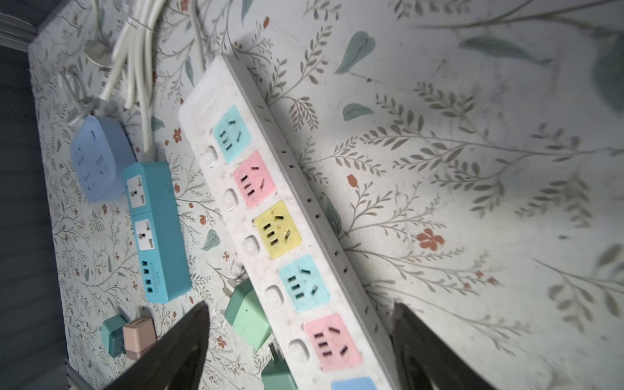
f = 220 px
* **range offset the surface at (72, 256) behind the surface at (302, 189) (inches):** 12
* **range offset the surface at (223, 119) behind the surface at (526, 85) (inches):** 3
* **range offset the surface at (386, 274) behind the surface at (429, 30) (inches):** 1
* **the surface at (506, 125) distance from lens (inches):** 5
* **straight-line distance the surface at (72, 256) to the surface at (506, 125) (inches):** 28
* **range the surface at (223, 119) to the surface at (526, 85) (inches):** 8
